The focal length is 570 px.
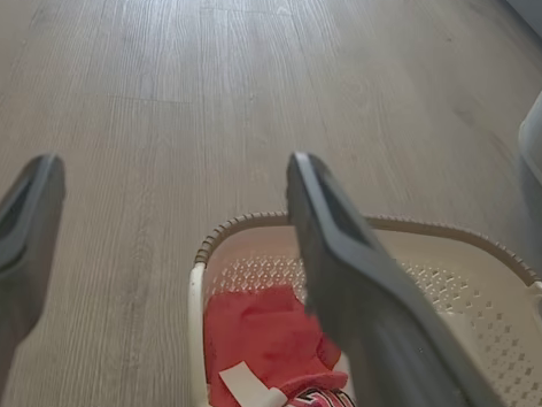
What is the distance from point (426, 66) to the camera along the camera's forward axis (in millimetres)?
1033

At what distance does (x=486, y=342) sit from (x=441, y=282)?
0.206ft

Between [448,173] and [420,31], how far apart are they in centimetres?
41.4

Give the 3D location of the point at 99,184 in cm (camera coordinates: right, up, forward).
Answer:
(-22.0, 2.2, 70.1)

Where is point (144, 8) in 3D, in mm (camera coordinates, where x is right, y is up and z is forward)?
(-241, 369, 1010)

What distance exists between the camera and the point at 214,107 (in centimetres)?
84.6

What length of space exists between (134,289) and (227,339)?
0.544 ft

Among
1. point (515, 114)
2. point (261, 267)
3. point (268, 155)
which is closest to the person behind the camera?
point (261, 267)

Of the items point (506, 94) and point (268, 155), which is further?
point (506, 94)

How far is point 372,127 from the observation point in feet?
2.899

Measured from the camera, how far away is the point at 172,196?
71.2cm

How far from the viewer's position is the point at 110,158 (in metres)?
0.735

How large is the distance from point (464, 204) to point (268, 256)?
37.4 centimetres

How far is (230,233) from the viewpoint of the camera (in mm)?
498

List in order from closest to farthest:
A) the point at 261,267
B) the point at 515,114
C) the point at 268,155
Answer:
1. the point at 261,267
2. the point at 268,155
3. the point at 515,114

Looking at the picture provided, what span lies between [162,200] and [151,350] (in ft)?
0.643

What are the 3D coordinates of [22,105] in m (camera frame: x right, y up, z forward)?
(-0.364, 0.140, 0.771)

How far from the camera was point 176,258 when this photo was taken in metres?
0.652

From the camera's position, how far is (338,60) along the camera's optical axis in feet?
3.282

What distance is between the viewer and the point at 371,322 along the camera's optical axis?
8.4cm

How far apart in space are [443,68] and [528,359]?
0.646 metres

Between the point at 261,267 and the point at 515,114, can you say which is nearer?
the point at 261,267
